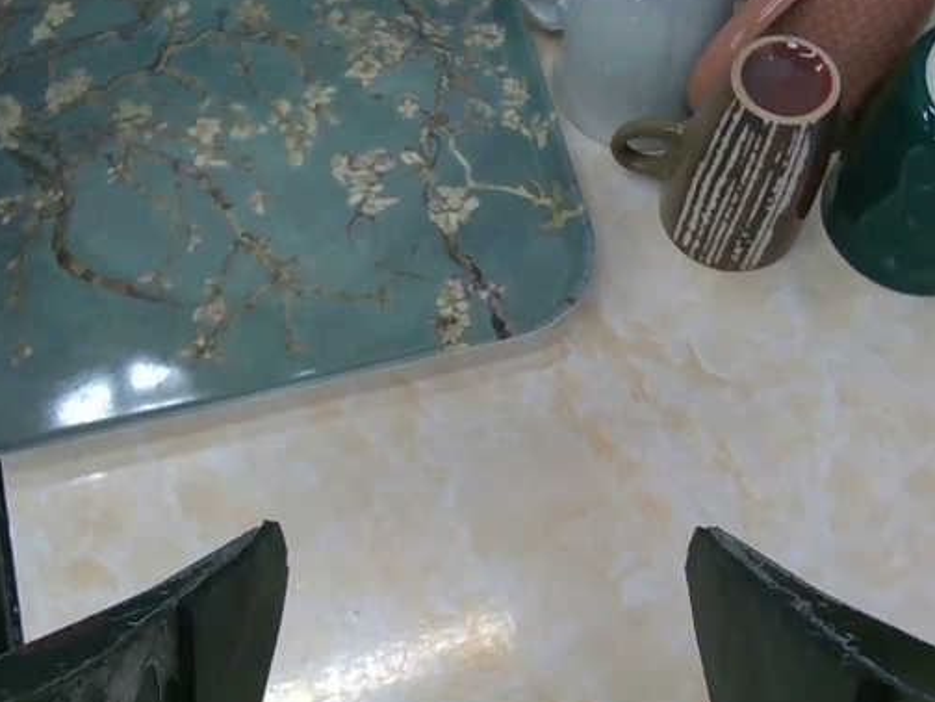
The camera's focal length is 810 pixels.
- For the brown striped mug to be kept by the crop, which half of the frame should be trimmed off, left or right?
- Left
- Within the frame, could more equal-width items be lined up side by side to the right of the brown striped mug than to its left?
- No
